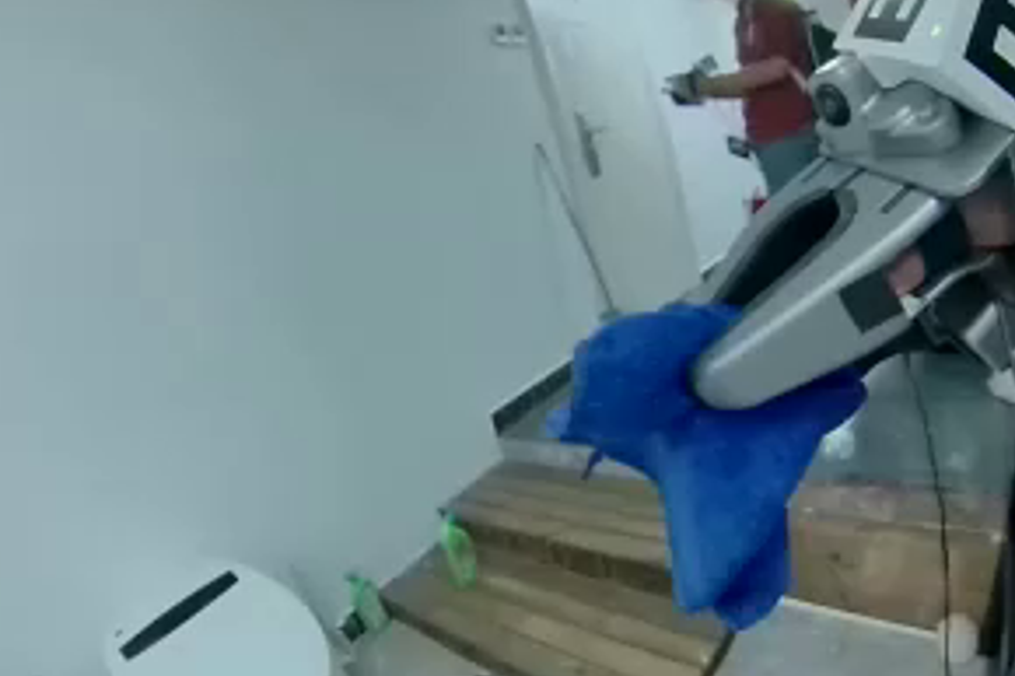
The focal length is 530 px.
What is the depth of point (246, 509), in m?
1.383
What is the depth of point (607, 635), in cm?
120.8
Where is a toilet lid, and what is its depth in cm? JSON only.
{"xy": [222, 653], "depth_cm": 94.9}
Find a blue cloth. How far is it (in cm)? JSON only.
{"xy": [705, 443], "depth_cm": 19.3}
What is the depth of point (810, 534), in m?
1.104
